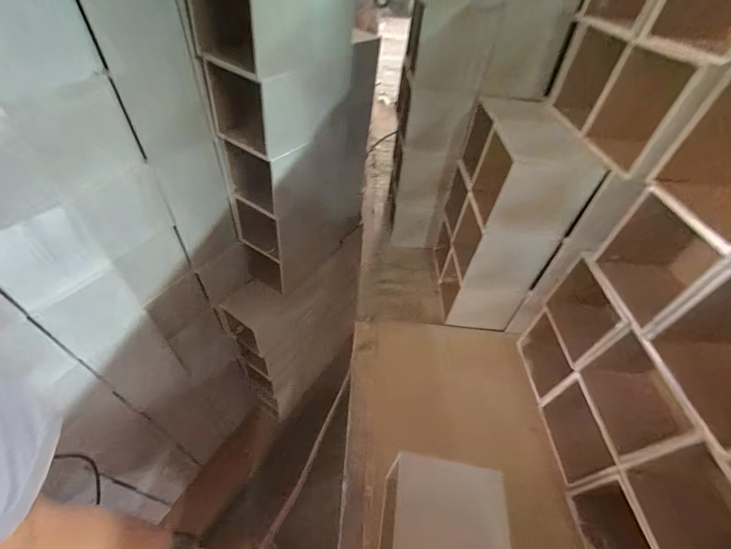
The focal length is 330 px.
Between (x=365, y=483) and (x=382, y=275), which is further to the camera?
(x=382, y=275)

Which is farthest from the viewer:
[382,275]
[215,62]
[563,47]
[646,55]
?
[382,275]

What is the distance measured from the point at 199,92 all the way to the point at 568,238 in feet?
1.85

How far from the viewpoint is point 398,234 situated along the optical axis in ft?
2.55

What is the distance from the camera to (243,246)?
69.4 centimetres

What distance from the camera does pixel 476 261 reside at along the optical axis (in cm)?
50.9

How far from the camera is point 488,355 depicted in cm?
56.0

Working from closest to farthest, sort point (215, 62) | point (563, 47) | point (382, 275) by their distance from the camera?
point (215, 62) < point (563, 47) < point (382, 275)

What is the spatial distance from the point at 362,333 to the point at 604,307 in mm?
373

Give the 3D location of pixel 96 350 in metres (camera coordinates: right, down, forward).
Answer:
(-0.420, 0.118, 0.519)

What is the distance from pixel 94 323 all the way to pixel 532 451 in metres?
0.68

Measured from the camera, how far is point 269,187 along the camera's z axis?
22.46 inches

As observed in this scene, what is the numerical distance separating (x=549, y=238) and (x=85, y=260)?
0.63 meters

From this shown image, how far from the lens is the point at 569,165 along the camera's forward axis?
15.20 inches

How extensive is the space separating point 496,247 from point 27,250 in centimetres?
59.7

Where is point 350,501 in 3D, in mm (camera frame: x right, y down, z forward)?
(-19, 286, 420)

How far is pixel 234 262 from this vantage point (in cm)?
69.9

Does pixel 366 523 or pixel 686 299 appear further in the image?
pixel 366 523

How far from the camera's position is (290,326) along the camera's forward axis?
2.731 ft

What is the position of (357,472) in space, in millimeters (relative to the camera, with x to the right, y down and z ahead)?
(-11, 260, 437)

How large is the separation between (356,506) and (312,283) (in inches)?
21.26

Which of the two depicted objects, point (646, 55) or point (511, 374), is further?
point (511, 374)

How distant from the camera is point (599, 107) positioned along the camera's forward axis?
1.395 feet
